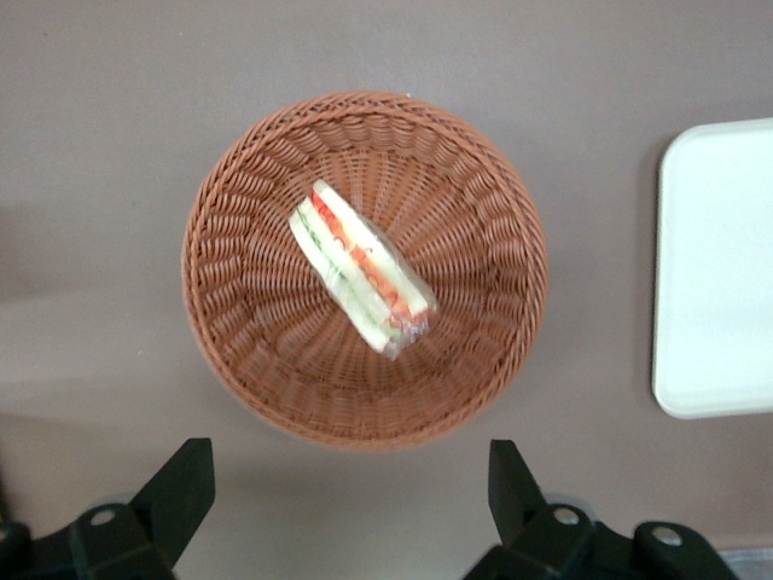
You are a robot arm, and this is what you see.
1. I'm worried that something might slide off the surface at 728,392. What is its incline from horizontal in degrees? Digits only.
5
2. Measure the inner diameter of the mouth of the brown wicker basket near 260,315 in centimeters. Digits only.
27
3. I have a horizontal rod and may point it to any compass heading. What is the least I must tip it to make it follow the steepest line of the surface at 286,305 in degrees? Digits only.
7
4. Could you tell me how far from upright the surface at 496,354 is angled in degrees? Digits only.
29
